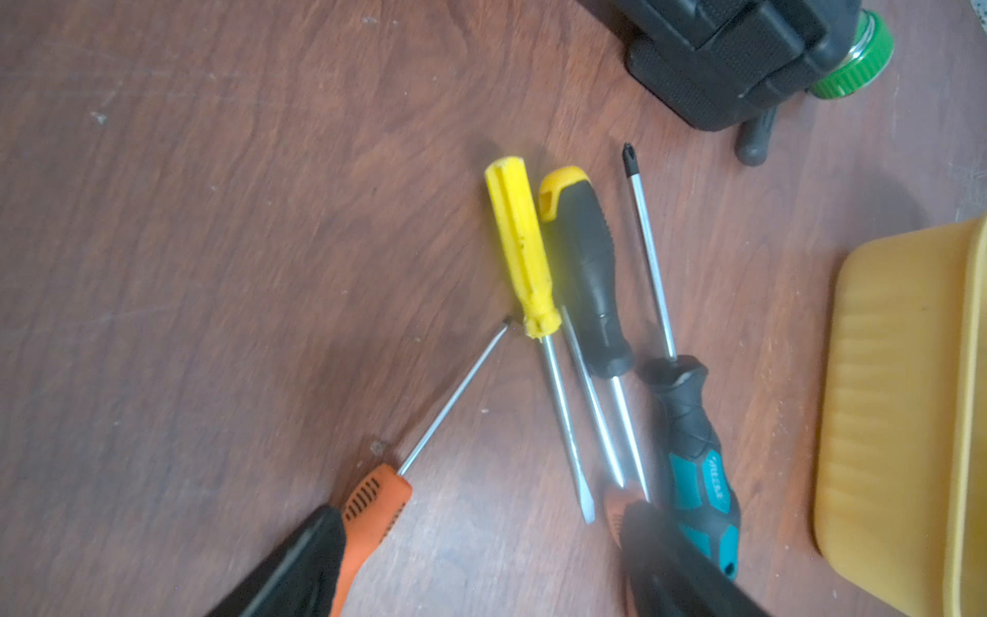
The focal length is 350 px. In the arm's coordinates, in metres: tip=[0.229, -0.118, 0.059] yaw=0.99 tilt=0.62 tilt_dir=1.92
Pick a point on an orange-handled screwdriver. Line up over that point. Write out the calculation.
Orange-handled screwdriver: pixel (373, 497)
Where the gripper would land: (438, 449)
Offset right in the picture ~ -0.026 m
Offset up in the picture ~ -0.008 m
Picture right, in the arm's axes = (cos(yaw), sin(yaw)) = (cos(0.99), sin(0.99)) = (0.549, 0.836)
Picture up, in the arm's axes = (-sin(yaw), cos(yaw)) = (-0.836, 0.549)
Move = offset right * picture right + offset up * picture up = -0.026 * (0.549, 0.836) + (-0.008) * (-0.836, 0.549) = (-0.008, -0.026) m
Target = tip + move = (0.229, -0.118) + (-0.008, -0.026) = (0.221, -0.144) m
Distance to move = sqrt((-0.008)**2 + (-0.026)**2) = 0.027 m
Lined up before the move (within 0.02 m)? 0.027 >= 0.02, so no
